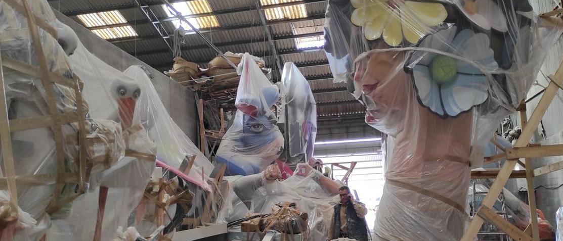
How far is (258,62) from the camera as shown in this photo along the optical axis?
8.81m

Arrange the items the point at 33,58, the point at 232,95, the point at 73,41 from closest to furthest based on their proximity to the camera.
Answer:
the point at 33,58
the point at 73,41
the point at 232,95

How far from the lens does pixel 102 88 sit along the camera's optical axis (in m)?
2.75

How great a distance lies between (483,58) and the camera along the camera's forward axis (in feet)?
9.54

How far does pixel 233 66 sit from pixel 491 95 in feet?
20.1

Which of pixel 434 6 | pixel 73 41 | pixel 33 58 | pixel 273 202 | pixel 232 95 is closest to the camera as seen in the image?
pixel 33 58

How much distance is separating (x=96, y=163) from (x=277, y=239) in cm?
409

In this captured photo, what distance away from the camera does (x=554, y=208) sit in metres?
9.54

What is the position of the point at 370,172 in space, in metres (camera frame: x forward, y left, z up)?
(16.50, -3.20, -1.88)

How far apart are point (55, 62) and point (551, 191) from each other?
1035 cm

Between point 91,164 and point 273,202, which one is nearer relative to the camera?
point 91,164

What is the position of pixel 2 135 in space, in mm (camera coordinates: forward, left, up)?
(1645, 1010, -53)

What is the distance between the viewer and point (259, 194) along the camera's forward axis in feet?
24.3

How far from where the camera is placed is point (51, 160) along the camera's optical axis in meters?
1.87

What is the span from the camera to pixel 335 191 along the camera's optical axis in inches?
311

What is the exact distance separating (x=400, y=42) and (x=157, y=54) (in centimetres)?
1050

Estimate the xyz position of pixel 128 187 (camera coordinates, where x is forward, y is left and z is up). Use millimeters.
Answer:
(2735, 922, -405)

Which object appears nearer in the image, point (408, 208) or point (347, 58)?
point (408, 208)

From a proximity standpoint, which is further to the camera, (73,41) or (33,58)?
(73,41)

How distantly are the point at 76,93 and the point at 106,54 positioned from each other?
4.35 metres

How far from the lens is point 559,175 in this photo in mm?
9255

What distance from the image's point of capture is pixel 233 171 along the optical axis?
8.01 meters

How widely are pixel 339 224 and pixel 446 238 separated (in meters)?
3.78
